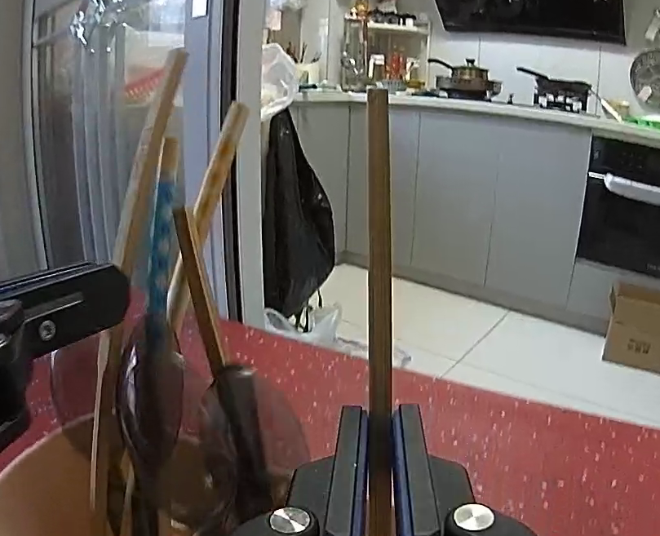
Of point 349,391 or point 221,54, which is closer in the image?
point 349,391

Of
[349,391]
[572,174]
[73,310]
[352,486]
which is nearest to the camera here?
[352,486]

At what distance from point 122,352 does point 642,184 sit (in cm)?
168.8

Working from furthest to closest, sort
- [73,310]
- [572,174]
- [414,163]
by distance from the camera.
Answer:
[414,163]
[572,174]
[73,310]

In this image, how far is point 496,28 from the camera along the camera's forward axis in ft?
6.706

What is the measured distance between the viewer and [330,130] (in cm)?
211.8

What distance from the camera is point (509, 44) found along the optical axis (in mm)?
2041

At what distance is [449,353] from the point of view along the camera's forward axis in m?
1.594

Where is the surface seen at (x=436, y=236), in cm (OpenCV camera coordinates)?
(43.0, -12.8, 201.4)

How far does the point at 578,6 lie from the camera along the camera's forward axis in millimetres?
1772

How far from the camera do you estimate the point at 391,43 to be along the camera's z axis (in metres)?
2.325

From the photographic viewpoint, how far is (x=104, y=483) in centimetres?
14.4

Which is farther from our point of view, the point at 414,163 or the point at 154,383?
the point at 414,163

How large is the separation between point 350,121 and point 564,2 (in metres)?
1.115

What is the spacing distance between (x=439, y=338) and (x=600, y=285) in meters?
0.624

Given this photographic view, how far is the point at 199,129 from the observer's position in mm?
532

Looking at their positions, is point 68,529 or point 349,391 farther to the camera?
point 349,391

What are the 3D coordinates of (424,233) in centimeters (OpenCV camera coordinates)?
(38.8, -14.3, 204.3)

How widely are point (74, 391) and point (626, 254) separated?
176.5cm

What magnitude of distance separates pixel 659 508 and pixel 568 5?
2.178 m

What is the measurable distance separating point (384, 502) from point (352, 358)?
36.1 cm

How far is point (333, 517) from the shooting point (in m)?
0.079

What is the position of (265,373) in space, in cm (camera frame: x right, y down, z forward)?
(-5.9, 9.4, 44.4)
